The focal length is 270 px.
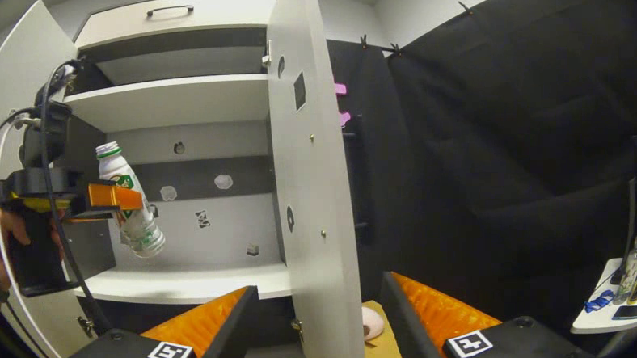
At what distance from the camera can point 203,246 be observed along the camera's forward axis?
76.2 centimetres

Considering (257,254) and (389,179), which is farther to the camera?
(389,179)

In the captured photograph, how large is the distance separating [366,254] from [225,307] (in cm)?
117.5

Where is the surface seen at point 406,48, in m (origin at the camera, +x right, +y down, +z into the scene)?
(0.526, -0.868, 1.289)

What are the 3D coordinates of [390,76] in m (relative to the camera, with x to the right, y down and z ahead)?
(0.435, -0.697, 1.402)

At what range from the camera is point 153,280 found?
1.749 feet

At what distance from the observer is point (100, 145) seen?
0.58 m

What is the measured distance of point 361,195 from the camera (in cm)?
121.9

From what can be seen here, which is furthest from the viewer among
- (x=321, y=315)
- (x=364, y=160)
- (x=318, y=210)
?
(x=364, y=160)

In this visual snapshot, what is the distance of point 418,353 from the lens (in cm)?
7.0

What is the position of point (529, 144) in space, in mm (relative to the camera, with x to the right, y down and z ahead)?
(834, -148, 764)

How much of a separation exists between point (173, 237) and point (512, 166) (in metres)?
1.33

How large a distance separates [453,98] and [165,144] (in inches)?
49.10

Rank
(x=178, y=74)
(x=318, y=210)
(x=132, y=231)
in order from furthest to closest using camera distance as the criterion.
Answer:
(x=178, y=74)
(x=132, y=231)
(x=318, y=210)

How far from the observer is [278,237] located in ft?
2.77

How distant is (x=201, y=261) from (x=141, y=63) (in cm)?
72.5

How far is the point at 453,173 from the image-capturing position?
1.15 metres

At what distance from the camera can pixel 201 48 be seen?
0.55m

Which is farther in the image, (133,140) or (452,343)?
(133,140)

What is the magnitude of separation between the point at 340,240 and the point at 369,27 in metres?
2.44

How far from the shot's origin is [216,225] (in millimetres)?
786

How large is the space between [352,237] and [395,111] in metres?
1.30

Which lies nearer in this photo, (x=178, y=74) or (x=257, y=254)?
(x=178, y=74)
